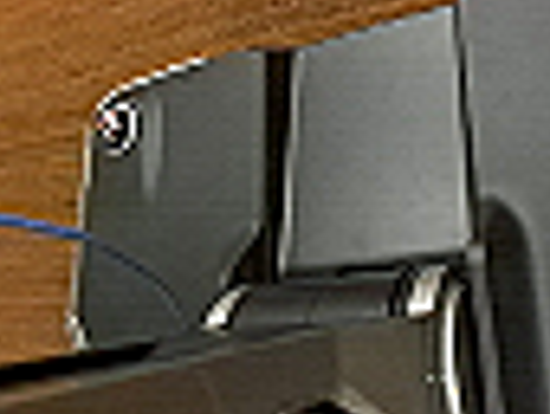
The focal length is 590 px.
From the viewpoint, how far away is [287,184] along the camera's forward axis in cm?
54.5

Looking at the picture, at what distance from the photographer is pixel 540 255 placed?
14.61 inches

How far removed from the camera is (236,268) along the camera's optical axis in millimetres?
528

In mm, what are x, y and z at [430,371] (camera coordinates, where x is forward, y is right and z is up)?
(308, 83, -89)

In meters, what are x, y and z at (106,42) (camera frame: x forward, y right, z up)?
(0.993, -0.263, 0.265)

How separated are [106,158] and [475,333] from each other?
1.436 feet

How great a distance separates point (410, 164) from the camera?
47.9cm

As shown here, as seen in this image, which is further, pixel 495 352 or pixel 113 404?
pixel 495 352

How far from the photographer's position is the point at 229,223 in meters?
0.542

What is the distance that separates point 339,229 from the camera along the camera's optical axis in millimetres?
503

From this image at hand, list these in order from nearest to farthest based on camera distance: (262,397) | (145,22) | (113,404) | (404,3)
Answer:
1. (113,404)
2. (262,397)
3. (404,3)
4. (145,22)

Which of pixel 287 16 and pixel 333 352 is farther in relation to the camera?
pixel 287 16

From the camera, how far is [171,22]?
38.47 inches

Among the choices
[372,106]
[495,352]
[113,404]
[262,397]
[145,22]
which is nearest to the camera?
[113,404]

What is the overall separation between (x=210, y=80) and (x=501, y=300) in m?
0.351

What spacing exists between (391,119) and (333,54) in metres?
0.103

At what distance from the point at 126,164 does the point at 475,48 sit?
36.7 cm

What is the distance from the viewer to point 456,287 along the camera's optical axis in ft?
1.099

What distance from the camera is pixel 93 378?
17.4 centimetres

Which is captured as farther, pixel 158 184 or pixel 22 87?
pixel 22 87

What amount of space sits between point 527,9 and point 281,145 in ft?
0.809

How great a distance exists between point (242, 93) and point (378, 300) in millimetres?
291

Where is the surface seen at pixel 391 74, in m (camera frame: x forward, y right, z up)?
(0.518, 0.105, 0.121)
